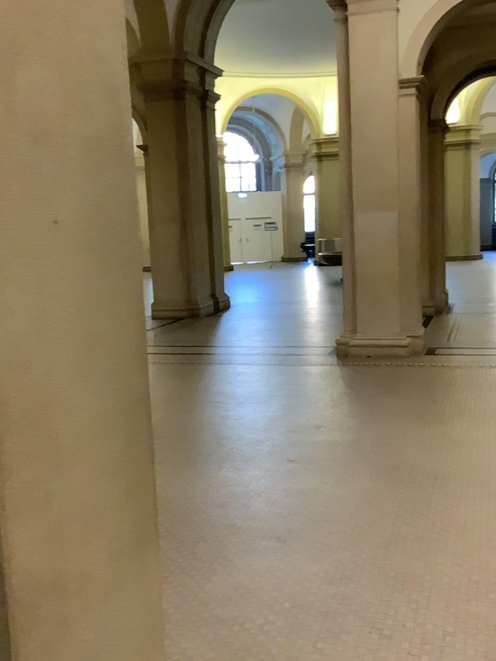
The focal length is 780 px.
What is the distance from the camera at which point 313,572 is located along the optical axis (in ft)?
11.8

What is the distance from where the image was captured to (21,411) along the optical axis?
1.46 m

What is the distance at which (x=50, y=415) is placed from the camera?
1548 millimetres

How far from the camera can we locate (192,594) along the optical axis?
3433 millimetres

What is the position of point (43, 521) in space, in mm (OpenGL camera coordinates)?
(-400, -373, -1523)

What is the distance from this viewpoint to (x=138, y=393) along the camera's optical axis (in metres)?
1.95

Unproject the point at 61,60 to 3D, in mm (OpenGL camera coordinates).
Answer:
(-382, 553, -1577)

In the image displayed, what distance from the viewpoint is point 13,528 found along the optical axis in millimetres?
1423

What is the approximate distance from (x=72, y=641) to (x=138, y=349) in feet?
2.23

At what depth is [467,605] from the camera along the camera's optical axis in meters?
3.23

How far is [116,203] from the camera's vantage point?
1.73 m

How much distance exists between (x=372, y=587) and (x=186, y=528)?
1.15 m

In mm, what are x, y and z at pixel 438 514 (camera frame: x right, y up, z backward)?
(1022, -987, -4214)

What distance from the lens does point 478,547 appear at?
3.78 m

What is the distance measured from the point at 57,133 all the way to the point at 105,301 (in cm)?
39
